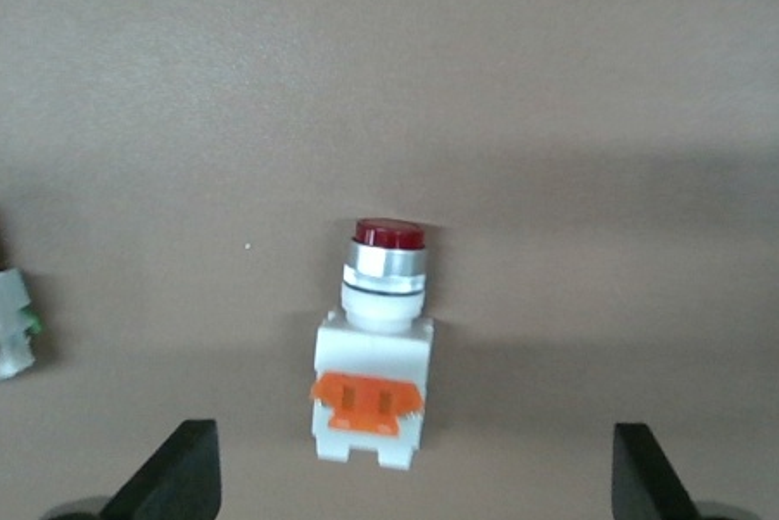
[request] Relative to the hand, does the red button at pixel 386,234 fall on the left or right?
[reply] left
[request] Robot, how far up or down in your own frame do you need to shift to line up with the red button at pixel 386,234?
[reply] 4.9 centimetres up
